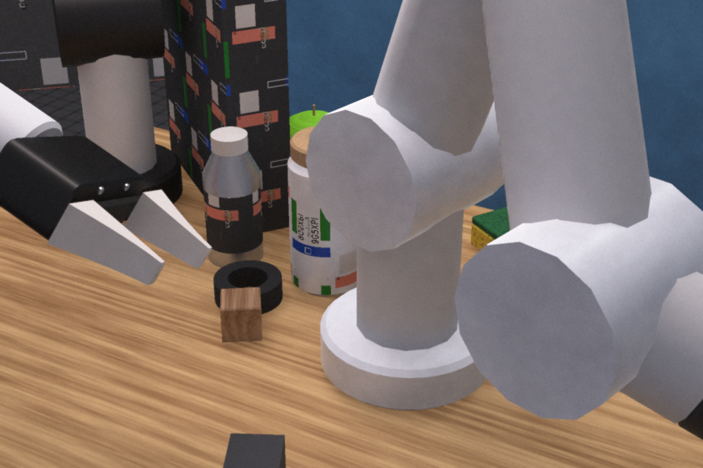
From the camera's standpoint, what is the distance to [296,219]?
884mm

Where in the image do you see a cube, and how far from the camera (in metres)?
(241,314), 0.847 metres

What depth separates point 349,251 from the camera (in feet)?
2.932

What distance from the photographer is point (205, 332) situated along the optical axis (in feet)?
2.856

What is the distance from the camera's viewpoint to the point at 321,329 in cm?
81.7

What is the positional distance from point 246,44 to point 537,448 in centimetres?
39.8

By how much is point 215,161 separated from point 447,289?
245 mm

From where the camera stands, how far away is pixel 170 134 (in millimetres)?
1141

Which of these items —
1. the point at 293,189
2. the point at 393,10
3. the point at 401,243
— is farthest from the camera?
the point at 393,10

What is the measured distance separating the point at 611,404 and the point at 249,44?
40.1cm

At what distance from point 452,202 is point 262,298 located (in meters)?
0.219

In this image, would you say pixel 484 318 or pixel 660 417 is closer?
pixel 484 318

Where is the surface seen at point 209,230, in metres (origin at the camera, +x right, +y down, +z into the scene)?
(-0.118, -0.003, 0.945)

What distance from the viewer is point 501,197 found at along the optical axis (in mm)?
1422

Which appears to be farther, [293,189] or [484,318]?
[293,189]

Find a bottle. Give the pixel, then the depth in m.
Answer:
[232,199], 0.920 m

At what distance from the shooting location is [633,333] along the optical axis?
53.2 centimetres

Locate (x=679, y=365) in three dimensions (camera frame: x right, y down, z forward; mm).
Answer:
(158, 63, 546)

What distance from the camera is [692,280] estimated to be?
0.560 metres
